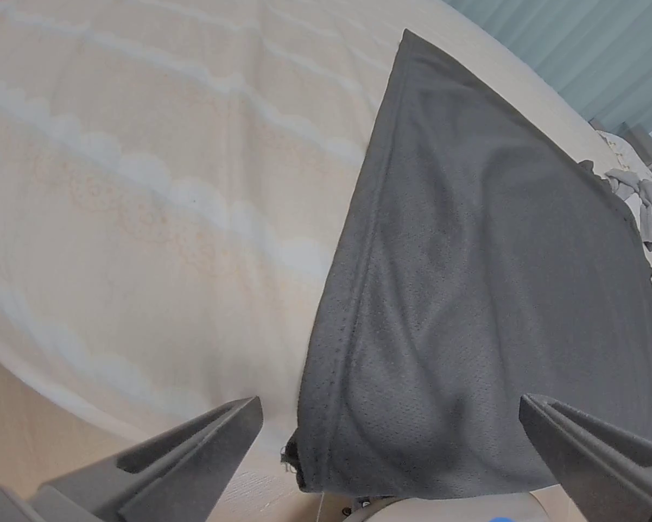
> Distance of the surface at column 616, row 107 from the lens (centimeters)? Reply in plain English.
101.6 centimetres.
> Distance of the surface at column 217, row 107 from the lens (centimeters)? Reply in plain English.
14.3 centimetres.
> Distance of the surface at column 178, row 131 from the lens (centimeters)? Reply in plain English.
12.8 centimetres.
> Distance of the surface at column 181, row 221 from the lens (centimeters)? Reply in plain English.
11.0 centimetres.
